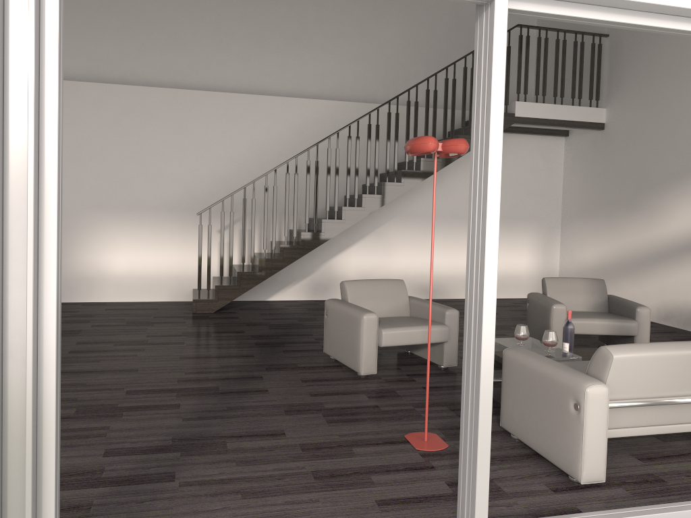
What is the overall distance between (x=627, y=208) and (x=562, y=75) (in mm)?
2133

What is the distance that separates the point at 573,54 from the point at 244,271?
5726 mm

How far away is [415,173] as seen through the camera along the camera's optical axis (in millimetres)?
8266

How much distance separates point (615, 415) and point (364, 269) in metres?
6.17

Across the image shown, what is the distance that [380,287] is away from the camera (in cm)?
563

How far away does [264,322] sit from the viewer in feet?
23.5

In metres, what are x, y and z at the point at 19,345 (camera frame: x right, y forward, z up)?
(-1.02, 1.88, -0.35)

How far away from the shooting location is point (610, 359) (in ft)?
9.85

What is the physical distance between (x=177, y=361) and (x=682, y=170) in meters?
6.44

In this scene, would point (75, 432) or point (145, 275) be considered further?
point (145, 275)

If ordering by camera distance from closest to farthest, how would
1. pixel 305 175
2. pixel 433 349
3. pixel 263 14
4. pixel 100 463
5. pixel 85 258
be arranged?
pixel 100 463, pixel 433 349, pixel 85 258, pixel 305 175, pixel 263 14

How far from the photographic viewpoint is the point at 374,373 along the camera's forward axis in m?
5.01

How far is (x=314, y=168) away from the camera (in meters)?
8.92

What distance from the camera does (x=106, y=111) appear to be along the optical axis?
8172mm

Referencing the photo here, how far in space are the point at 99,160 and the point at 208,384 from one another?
479 cm

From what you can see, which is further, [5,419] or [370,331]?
[370,331]

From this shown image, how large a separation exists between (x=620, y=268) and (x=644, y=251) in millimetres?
539

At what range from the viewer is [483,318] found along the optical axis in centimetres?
227

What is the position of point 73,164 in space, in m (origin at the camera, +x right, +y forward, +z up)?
(-3.68, 8.10, 0.97)

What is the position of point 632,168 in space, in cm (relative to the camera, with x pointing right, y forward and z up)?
(402, 838, 94)

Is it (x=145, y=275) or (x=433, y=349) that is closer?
(x=433, y=349)

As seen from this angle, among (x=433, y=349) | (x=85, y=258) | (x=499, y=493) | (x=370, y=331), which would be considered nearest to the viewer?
(x=499, y=493)

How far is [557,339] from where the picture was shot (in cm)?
444
